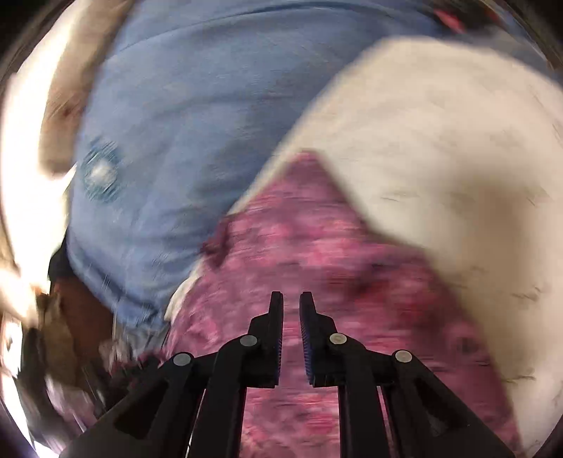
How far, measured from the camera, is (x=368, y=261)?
148 mm

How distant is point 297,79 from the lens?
0.25 metres

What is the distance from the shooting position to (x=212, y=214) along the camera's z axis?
381 mm

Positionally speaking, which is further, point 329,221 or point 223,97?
point 223,97

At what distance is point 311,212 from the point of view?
0.21m

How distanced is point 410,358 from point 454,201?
11.8 centimetres

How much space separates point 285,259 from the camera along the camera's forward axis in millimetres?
222

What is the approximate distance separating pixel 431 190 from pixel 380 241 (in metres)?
0.06

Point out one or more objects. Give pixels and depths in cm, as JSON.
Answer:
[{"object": "blue bedspread", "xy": [193, 123], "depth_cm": 28.6}, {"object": "pink floral garment", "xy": [316, 246], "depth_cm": 19.3}, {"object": "cream cloth", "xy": [440, 158], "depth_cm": 13.2}]

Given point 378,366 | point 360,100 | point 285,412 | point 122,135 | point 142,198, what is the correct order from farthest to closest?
point 142,198 > point 122,135 > point 360,100 > point 285,412 > point 378,366

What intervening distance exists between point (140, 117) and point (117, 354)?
0.70 metres

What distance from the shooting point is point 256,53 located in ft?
0.73

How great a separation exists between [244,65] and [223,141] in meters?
0.13

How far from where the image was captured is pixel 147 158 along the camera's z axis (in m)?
0.32

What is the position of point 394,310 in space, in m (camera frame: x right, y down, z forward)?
(0.070, 0.046, 0.119)

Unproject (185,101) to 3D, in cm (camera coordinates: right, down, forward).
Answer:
(-15.7, -21.4, 26.3)

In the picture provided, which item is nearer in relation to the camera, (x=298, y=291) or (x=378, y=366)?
(x=378, y=366)

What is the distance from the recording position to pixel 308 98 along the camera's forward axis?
0.27 m
